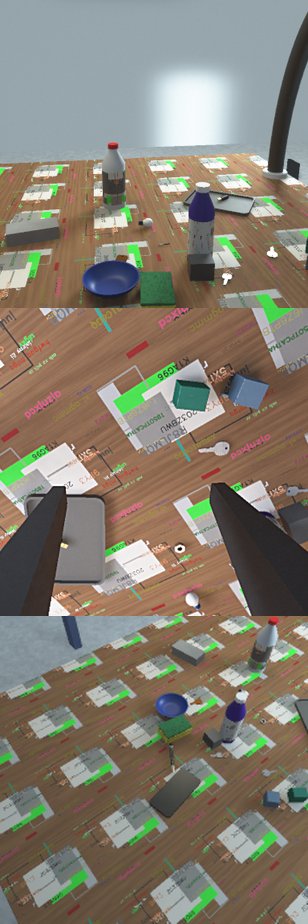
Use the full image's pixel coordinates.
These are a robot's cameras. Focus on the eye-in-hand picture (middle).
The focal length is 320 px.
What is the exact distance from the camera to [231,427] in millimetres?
491

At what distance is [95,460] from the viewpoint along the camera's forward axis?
0.492 m

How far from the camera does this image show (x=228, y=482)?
0.535 meters

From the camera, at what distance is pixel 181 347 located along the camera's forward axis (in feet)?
1.414

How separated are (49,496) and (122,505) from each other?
40.9cm

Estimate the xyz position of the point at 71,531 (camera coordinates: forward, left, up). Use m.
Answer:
(0.546, 0.146, -0.123)

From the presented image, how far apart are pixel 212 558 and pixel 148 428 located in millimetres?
290

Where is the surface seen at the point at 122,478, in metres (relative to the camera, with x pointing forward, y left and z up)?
(0.512, 0.051, -0.027)

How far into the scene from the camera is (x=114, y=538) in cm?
56.6

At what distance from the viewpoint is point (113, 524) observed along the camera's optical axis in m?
0.551

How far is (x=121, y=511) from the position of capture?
1.772ft

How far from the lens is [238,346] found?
0.439m

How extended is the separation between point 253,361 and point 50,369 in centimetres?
27.7
